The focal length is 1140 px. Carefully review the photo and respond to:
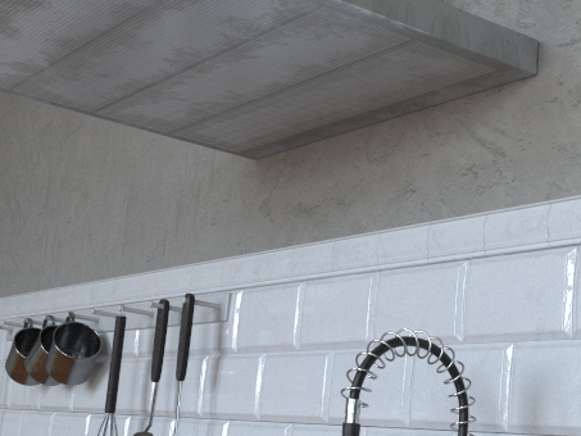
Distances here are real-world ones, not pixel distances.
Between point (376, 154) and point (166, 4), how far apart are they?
54 cm

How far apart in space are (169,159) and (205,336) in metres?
0.51

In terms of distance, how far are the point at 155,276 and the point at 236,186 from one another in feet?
0.90

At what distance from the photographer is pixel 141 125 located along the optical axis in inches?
79.4

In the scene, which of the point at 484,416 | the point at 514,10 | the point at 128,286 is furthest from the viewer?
the point at 128,286

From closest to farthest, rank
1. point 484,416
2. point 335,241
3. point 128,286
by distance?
point 484,416 → point 335,241 → point 128,286

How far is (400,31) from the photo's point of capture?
151 centimetres

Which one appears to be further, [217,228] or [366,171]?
[217,228]

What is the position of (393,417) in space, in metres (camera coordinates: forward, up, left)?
(1.65, -0.29, -0.15)

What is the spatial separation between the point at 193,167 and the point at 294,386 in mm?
685

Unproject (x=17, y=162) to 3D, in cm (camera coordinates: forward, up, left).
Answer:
(327, 16, 80)

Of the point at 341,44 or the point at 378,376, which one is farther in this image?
the point at 378,376

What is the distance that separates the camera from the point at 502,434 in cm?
149

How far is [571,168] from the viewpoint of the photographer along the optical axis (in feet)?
5.04

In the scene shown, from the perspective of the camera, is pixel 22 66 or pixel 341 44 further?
pixel 22 66

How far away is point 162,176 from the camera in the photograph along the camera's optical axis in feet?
8.20

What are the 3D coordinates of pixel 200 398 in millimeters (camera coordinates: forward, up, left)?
(2102, -336, 168)

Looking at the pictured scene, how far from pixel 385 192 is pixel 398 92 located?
0.18 meters

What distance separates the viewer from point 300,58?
163 cm

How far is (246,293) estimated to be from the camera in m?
2.04

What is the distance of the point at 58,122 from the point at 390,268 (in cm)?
158

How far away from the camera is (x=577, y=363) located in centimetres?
140

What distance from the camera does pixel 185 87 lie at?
70.7 inches
